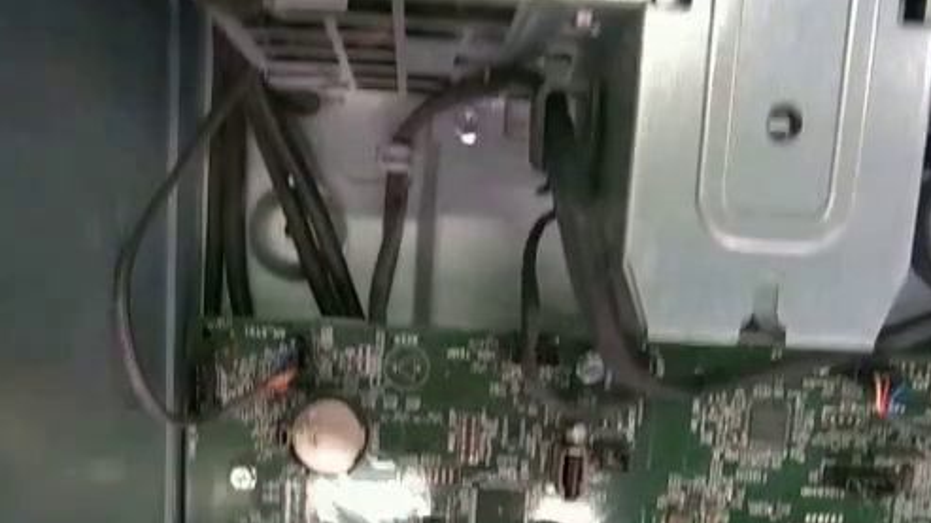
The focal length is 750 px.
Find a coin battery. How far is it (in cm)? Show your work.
Location: (329, 433)
Opposite edges: (328, 397), (328, 476)
Size in the image = 476 - 397 = 79 px
Real size ≈ 2.2 cm
Distance = focal length × real size / size in the image = 750 × 2.2 / 79 = 20.9 cm
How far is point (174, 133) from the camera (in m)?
0.189
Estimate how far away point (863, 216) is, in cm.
12.2
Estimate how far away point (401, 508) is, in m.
0.213
